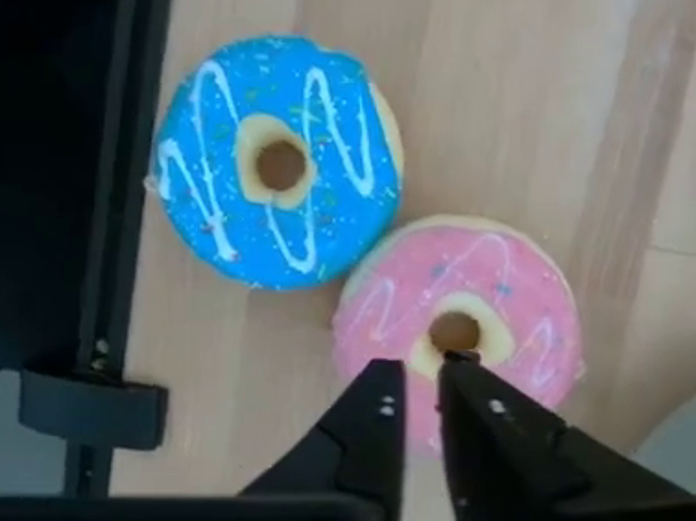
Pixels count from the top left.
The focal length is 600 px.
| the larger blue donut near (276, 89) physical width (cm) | 8.0 |
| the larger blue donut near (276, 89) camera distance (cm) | 18.7 |
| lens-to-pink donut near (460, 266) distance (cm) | 19.0 |
